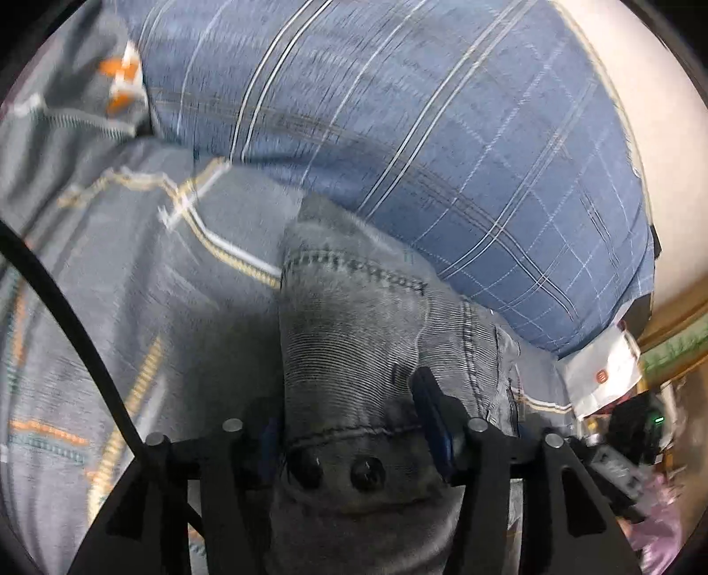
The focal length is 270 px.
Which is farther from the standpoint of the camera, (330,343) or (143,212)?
(143,212)

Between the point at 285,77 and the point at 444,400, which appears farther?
the point at 285,77

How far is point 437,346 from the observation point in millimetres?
140

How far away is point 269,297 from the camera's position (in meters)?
0.17

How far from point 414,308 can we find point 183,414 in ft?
0.45

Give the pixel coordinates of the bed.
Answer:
(111, 309)

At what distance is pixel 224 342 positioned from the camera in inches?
5.63

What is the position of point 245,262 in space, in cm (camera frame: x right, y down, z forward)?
(-7.5, -2.9, 17.8)

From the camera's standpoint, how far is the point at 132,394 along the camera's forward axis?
0.10m

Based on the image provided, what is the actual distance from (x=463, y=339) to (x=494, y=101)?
9.92 inches

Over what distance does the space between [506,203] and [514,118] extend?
0.11 m

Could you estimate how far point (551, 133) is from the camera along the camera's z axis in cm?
21.8

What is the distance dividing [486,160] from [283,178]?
219mm

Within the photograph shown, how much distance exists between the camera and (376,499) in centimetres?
8.6

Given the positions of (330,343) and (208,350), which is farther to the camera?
(208,350)

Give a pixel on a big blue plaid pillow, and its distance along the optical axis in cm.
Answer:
(442, 132), 22.1 cm

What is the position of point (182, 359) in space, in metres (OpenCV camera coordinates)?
(-0.092, 0.030, 0.124)

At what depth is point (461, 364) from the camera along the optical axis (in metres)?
0.14

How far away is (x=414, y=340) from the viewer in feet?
0.44
